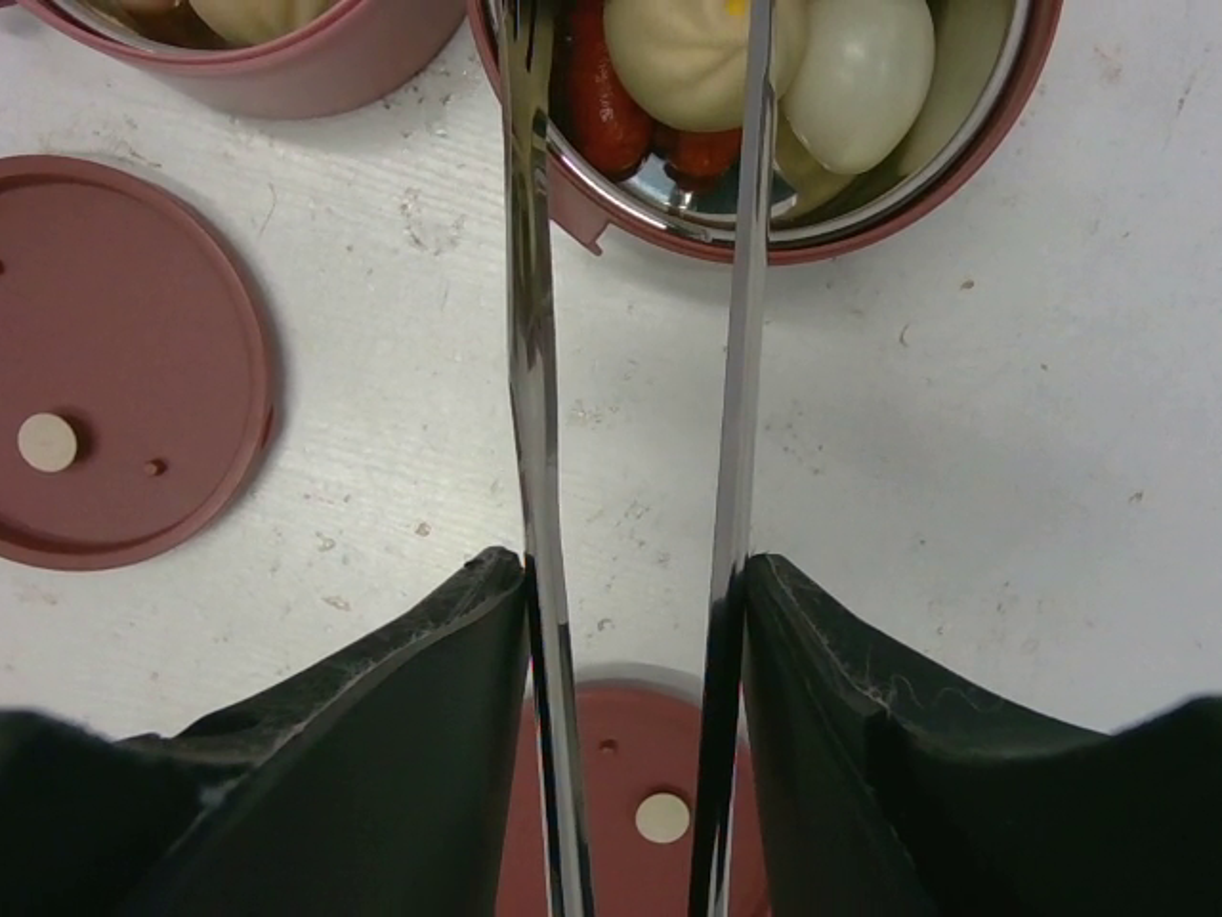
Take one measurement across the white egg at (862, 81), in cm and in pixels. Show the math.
Real span ≈ 3.8 cm
Edges: (801, 65), (922, 98)
Span in the image = √((922 − 801)² + (98 − 65)²) = 125 px
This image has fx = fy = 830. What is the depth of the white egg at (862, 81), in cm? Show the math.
Distance from the camera = focal length × real span / span in the image = 830 × 3.8 / 125 = 25.2 cm
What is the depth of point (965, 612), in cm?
32.3
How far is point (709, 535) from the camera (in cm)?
31.6
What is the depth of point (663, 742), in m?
0.322
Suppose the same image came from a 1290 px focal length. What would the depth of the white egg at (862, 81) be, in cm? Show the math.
Distance from the camera = focal length × real span / span in the image = 1290 × 3.8 / 125 = 39.2 cm
